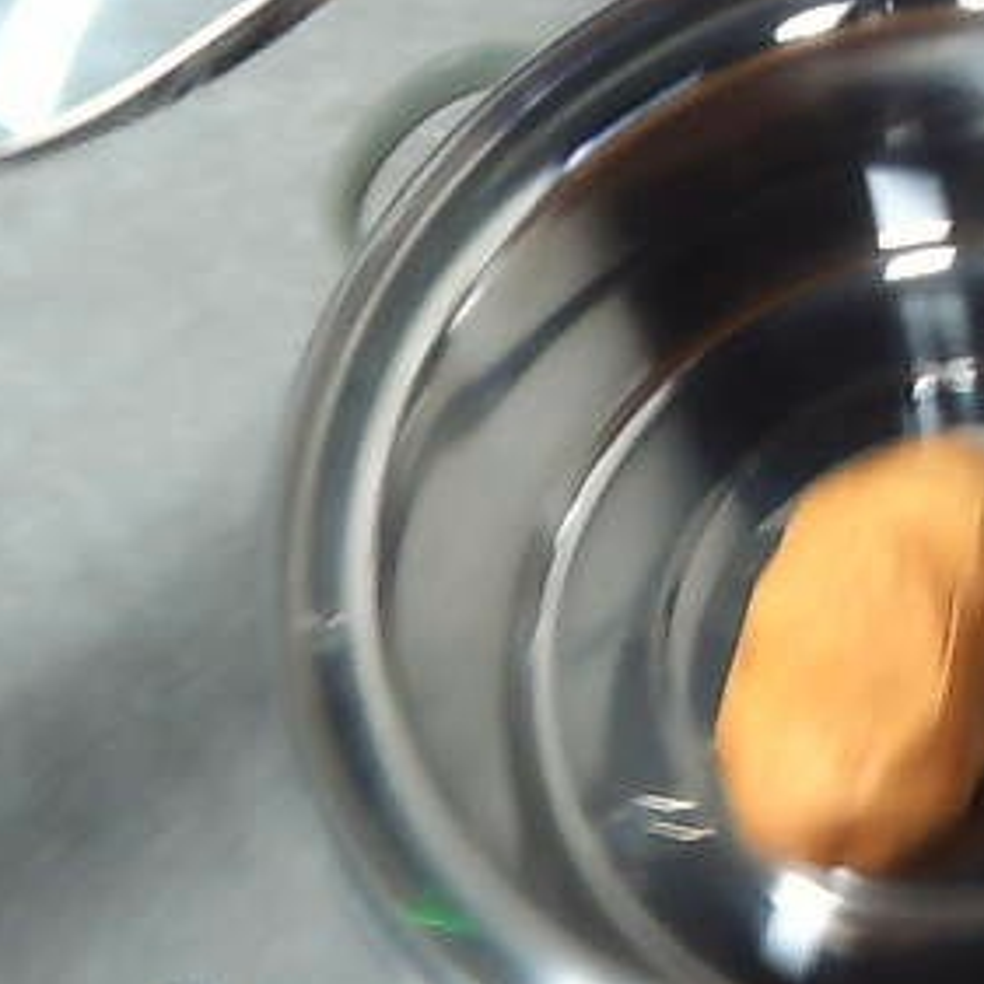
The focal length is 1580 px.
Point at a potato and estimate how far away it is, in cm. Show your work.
Pixel: (898, 628)
Endpoints: (807, 859), (969, 442)
Apparent size = √((969 - 807)² + (859 - 442)²) = 447 px
Real size ≈ 8.9 cm
Distance = focal length × real size / apparent size = 1580 × 8.9 / 447 = 31.5 cm
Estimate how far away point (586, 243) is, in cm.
35.0
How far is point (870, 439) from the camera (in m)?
0.393
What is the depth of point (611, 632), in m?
0.382
